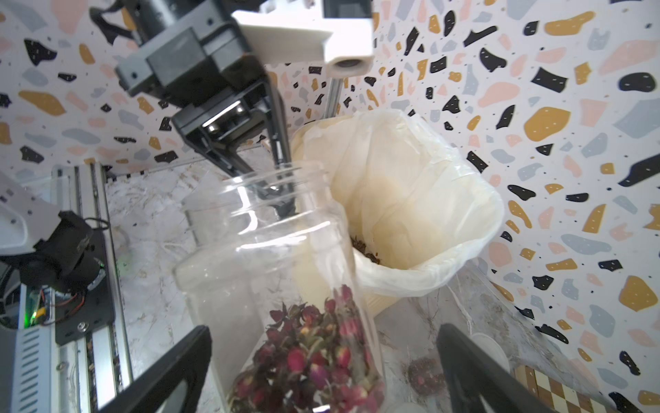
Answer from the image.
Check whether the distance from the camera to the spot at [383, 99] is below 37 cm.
no
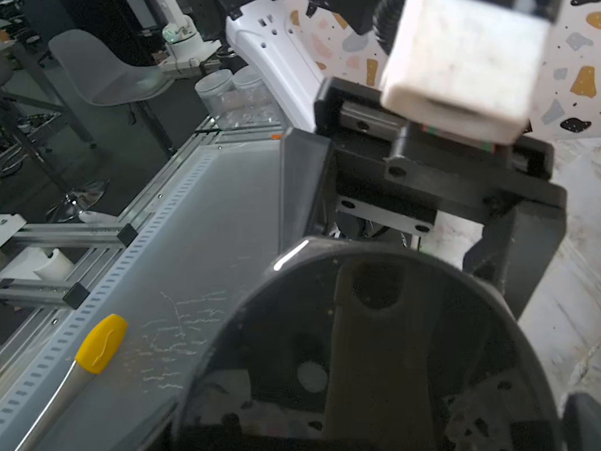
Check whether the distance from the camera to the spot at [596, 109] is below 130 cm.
yes
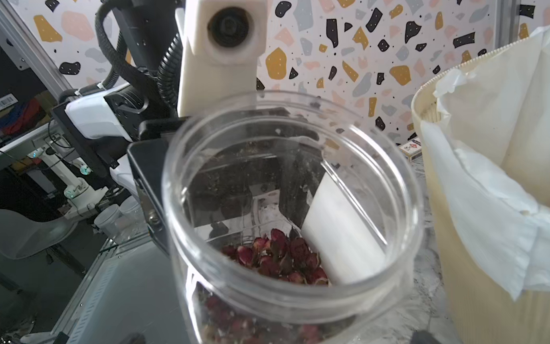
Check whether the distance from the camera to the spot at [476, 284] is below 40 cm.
yes
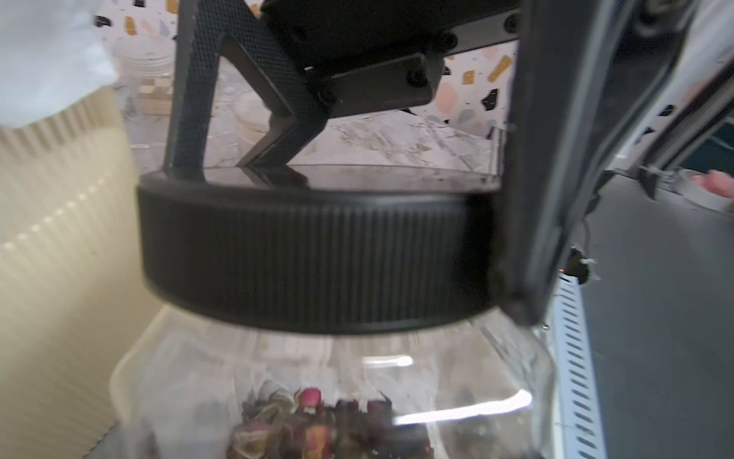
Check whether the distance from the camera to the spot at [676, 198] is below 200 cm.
yes
